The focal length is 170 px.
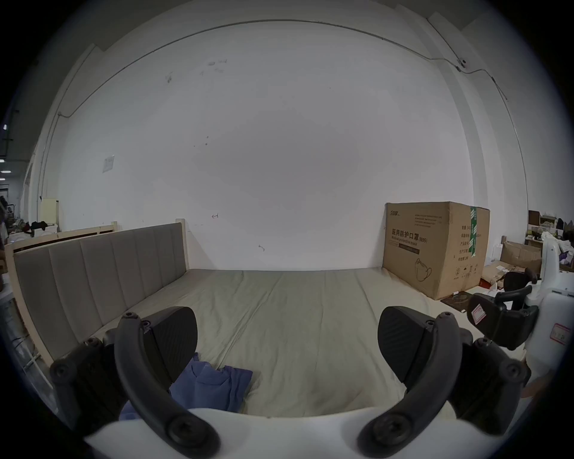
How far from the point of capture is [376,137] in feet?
3.45

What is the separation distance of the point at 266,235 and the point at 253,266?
0.24 m

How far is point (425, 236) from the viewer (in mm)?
723

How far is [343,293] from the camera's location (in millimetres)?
795

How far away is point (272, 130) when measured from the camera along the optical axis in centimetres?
105.0

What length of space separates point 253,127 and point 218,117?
306 mm

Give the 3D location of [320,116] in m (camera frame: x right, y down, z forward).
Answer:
(0.238, -0.817, 1.038)

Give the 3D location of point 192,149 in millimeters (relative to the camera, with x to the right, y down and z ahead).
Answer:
(-703, -602, 1047)

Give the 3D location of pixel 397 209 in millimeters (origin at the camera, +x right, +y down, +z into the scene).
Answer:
(751, -145, 1004)

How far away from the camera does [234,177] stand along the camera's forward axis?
3.574 ft

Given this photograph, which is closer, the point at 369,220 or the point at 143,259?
the point at 143,259

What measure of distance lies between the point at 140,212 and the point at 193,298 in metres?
0.99

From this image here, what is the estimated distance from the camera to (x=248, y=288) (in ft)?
2.82

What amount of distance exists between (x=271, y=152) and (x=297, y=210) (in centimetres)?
43.5

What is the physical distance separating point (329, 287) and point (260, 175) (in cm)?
82.0

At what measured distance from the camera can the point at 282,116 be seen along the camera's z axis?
103.7 cm

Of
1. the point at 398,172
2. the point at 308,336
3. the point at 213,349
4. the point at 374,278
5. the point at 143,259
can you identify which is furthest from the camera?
the point at 398,172

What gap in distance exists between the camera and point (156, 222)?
1101mm

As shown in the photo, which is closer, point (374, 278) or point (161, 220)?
point (374, 278)

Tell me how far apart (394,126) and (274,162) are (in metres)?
1.03

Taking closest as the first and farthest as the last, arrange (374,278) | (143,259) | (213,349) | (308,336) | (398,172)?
(213,349) < (308,336) < (143,259) < (374,278) < (398,172)

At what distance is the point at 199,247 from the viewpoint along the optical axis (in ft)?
3.73
